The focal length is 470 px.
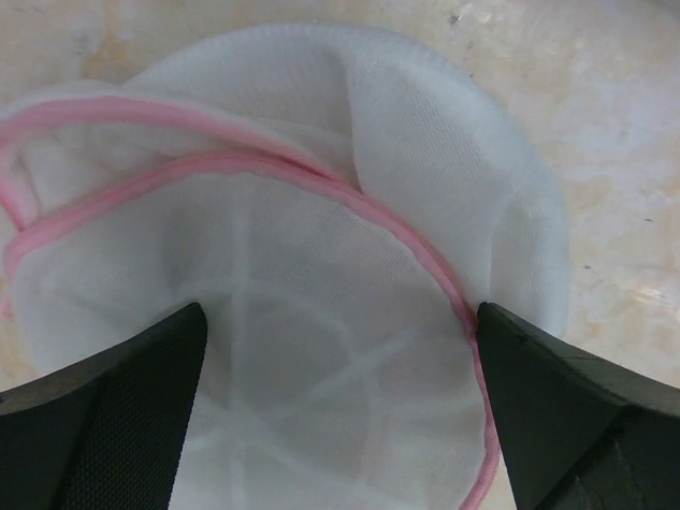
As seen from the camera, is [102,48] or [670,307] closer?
[102,48]

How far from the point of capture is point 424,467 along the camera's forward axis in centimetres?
17.3

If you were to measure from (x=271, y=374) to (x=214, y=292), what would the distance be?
35mm

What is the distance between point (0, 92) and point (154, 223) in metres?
0.062

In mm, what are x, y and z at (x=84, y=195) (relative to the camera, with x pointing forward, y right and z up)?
(147, -81, 19)

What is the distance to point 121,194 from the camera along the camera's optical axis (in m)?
0.144

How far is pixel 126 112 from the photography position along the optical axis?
13.8cm

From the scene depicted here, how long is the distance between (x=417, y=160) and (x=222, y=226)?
6.3 centimetres

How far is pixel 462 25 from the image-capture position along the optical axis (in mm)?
138

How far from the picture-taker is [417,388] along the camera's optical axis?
0.162 metres

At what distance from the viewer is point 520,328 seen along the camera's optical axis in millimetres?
119

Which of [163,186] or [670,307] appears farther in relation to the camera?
[670,307]

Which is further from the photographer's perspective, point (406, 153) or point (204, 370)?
point (204, 370)

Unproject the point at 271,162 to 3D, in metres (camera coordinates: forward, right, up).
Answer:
(0.141, -0.021, 0.028)

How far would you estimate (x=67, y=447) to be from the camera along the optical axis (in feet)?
0.240

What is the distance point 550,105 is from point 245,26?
0.097m

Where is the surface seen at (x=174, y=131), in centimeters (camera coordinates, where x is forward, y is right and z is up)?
(13.9, -5.0, 3.7)

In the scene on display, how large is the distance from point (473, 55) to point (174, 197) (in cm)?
10.1

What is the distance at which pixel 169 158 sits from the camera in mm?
143

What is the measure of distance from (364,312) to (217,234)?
0.054 meters

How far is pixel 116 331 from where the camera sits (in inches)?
6.09
